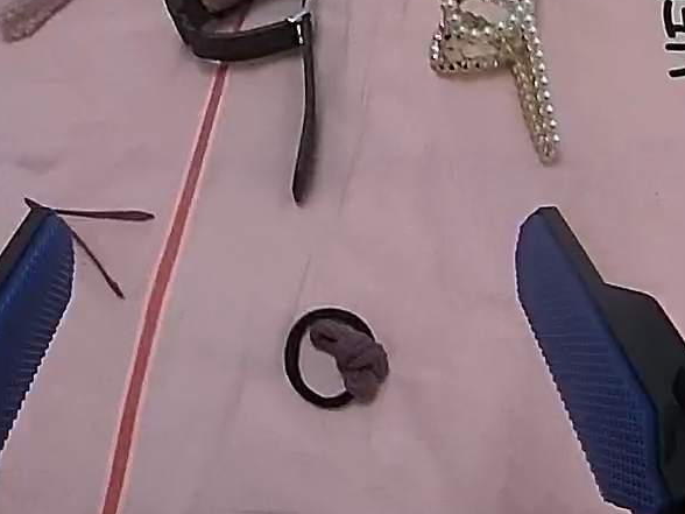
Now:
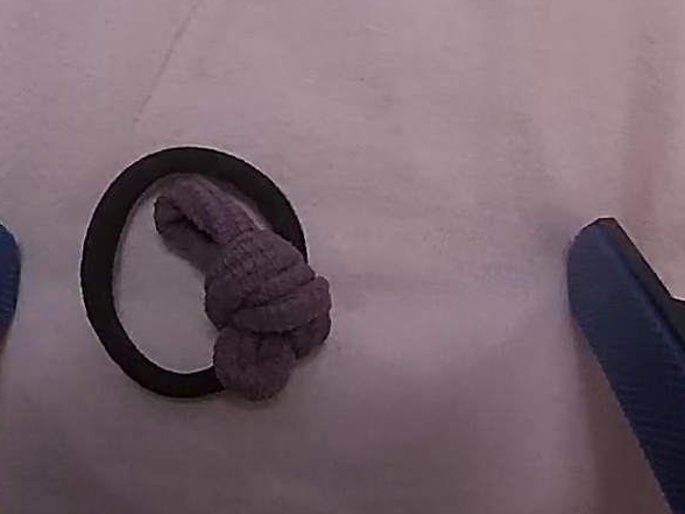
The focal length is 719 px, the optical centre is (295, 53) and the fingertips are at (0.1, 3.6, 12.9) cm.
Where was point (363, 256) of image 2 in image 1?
[399, 336]
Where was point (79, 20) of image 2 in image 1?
[263, 264]
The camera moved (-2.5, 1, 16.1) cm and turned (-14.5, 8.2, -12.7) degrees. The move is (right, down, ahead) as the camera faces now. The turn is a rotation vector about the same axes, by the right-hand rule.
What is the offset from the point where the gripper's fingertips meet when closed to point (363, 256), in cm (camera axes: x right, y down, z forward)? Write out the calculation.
Same point in image 1: (399, 336)
Lens distortion: large, but it has little effect on this depth
With the camera's turn undone = (399, 336) rotated by (14.5, -8.2, 12.7) degrees = (252, 145)
Shift in x = 252 - 363 = -111 px
Pixels from centre = 252 - 295 = -43 px
Depth = (focal length * move right - pixels from centre * move ahead) / shift = (719 * (-2.5) - (-43) * 16.1) / (-111) = (-1797.5 - (-692.3)) / (-111) = -1105.2 / (-111) = 10.0 cm
Right of the camera = (x - centre x) * depth / focal length = (363 - 295) * 10.0 / 719 = 0.9 cm
Down from the camera = (y - centre y) * depth / focal length = (256 - 53) * 10.0 / 719 = 2.8 cm
Offset = (right, down, depth) - fingertips = (0.9, 2.8, 10.0) - (0.1, 3.6, 12.9) = (0.8, -0.8, -2.9) cm
Would closing now pinch that exact spot? maybe
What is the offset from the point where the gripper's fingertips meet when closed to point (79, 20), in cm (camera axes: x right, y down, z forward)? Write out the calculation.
Same point in image 1: (263, 264)
Lens distortion: too large to triangulate
Depth by eye ≈ 11.7 cm
Right of the camera = (x - centre x) * depth / focal length = (79 - 295) * 11.7 / 719 = -3.5 cm
Down from the camera = (y - centre y) * depth / focal length = (20 - 53) * 11.7 / 719 = -0.5 cm
Offset = (right, down, depth) - fingertips = (-3.5, -0.5, 11.7) - (0.1, 3.6, 12.9) = (-3.6, -4.1, -1.2) cm
Would closing now pinch that exact spot? no
